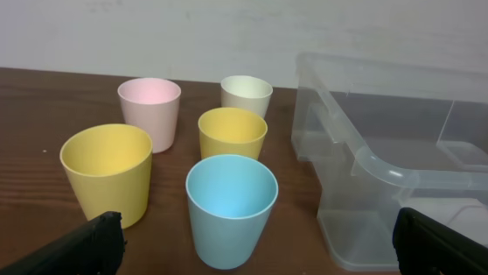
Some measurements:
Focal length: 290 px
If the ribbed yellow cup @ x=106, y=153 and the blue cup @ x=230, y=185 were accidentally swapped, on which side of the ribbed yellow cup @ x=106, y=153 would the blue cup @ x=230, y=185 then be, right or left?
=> left
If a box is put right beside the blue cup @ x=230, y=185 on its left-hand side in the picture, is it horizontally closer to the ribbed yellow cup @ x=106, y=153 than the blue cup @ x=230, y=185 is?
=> yes
